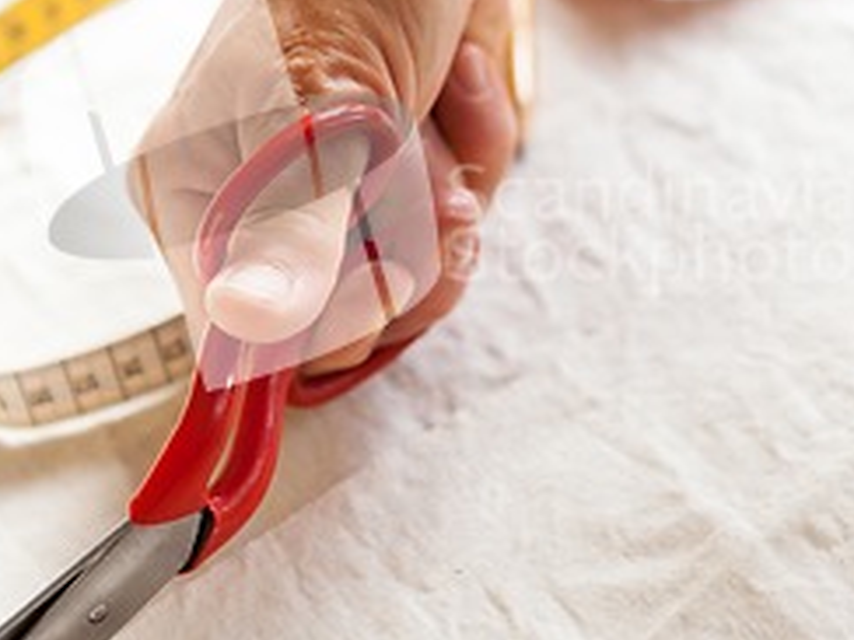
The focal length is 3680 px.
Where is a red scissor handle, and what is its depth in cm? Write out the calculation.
Position in the image: (225, 375)
Edge pixels: (190, 564), (348, 103)
Apparent size = sqrt((348 - 190)^2 + (564 - 103)^2) = 487 px
True size ≈ 11.6 cm
Distance from the camera = focal length * true size / apparent size = 3680 * 11.6 / 487 = 87.7 cm
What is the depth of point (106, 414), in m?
0.939
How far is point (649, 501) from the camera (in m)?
0.904
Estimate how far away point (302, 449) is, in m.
0.925
